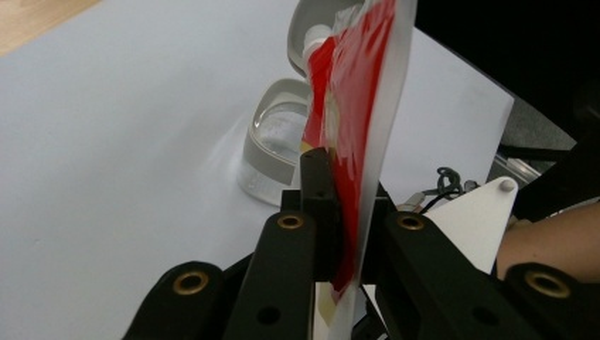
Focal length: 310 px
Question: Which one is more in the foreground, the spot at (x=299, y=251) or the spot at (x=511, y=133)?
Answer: the spot at (x=299, y=251)

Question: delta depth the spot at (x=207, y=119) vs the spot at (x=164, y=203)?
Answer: 4.4cm

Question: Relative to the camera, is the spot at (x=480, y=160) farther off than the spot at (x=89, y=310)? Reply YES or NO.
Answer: YES

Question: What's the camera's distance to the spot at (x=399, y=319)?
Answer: 6.8cm

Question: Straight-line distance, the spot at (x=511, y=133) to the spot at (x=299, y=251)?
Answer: 166.1cm

